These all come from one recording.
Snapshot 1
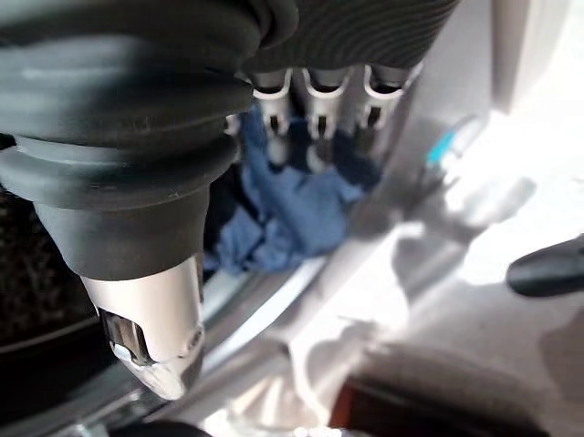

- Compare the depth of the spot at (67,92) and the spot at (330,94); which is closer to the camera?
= spot at (67,92)
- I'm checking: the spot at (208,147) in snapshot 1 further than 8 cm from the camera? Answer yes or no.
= No
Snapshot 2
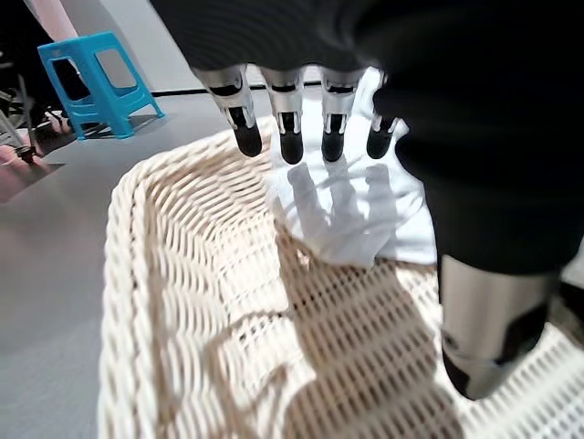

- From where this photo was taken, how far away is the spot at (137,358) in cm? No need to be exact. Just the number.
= 13
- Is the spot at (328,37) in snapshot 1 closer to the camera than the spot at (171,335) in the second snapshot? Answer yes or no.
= Yes
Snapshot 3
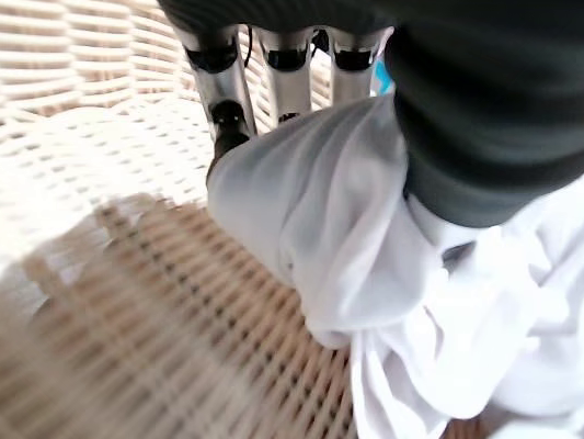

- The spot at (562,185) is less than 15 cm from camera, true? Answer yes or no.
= Yes
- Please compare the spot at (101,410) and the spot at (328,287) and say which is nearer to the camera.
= spot at (328,287)
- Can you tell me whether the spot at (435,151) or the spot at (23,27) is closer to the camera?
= spot at (435,151)
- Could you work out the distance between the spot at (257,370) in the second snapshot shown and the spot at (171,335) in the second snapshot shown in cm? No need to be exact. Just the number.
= 5
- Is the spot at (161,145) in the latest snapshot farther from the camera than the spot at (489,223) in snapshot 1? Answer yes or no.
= No
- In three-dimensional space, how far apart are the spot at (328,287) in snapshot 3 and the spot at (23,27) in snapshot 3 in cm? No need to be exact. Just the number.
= 19
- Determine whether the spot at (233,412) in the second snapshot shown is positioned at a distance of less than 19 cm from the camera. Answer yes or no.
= Yes
